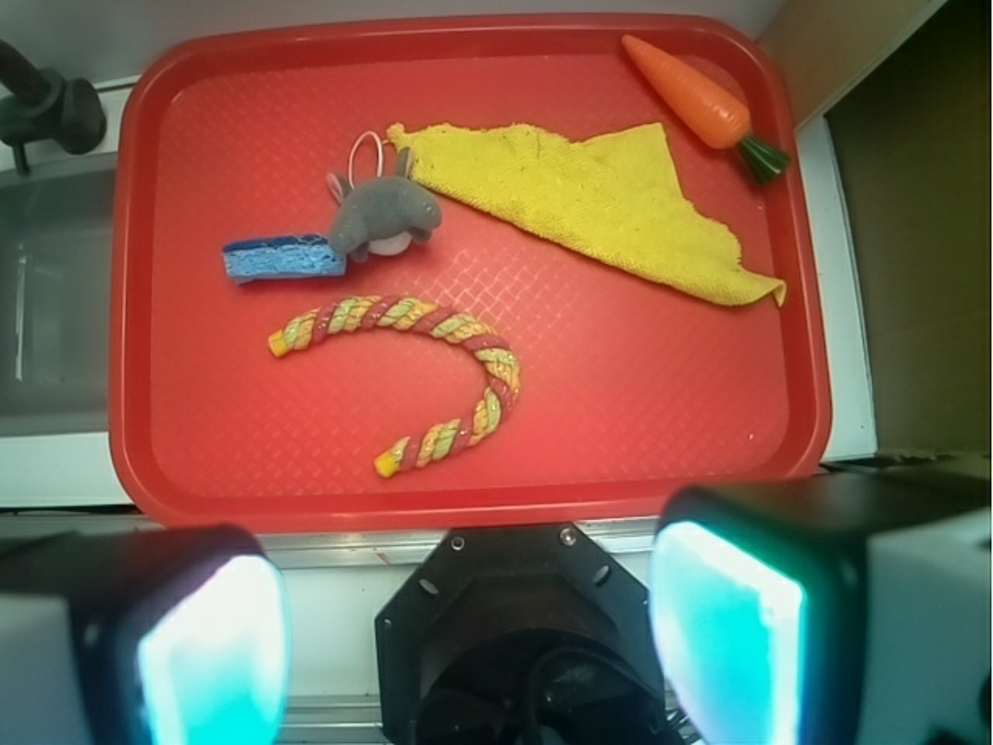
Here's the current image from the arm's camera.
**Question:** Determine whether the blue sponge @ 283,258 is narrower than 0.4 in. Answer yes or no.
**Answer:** no

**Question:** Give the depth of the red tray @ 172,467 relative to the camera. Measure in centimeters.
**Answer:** 28.1 cm

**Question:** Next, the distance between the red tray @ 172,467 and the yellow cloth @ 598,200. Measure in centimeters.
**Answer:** 28.2 cm

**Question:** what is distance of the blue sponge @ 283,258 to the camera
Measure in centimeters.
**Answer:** 27.4 cm

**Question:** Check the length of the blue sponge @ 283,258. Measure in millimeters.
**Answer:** 64 mm

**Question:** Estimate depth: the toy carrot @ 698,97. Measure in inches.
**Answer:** 11.4 in

